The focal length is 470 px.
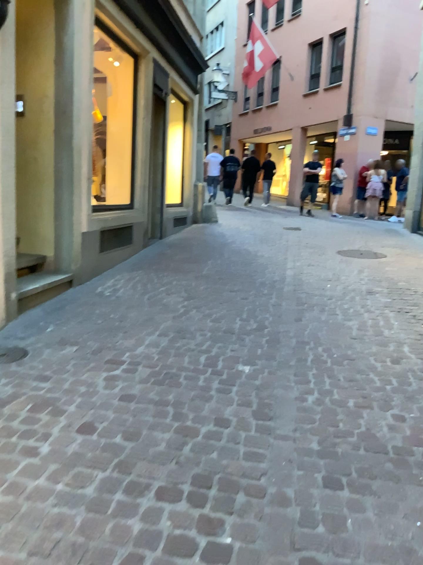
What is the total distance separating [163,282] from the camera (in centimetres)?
484

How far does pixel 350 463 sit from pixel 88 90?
12.7 feet

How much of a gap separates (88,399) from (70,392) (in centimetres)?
13

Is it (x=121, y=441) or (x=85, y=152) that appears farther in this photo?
(x=85, y=152)

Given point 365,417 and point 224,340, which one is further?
point 224,340

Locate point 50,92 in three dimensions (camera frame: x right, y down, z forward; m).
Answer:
(-1.46, -1.68, 4.29)

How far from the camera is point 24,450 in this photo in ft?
6.59

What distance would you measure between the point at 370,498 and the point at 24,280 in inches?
126

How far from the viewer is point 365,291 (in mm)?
4934

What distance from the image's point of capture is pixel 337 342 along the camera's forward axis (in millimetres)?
3445

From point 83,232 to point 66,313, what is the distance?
1.13 metres

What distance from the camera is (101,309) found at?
3.93 meters

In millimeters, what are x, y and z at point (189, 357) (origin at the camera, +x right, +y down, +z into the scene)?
(-139, 531, 3070)

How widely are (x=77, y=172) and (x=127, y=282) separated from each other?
3.84 feet

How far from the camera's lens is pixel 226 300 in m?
4.38

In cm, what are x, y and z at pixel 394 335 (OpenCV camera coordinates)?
(141, 45, 361)

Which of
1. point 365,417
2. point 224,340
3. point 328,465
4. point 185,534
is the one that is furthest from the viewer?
point 224,340

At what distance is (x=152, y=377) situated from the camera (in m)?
2.76

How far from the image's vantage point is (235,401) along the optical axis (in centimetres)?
251

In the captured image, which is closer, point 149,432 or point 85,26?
point 149,432

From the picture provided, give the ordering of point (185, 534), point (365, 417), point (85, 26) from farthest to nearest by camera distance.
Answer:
point (85, 26) → point (365, 417) → point (185, 534)

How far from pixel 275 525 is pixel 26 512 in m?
0.88

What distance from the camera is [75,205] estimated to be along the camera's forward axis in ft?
14.6
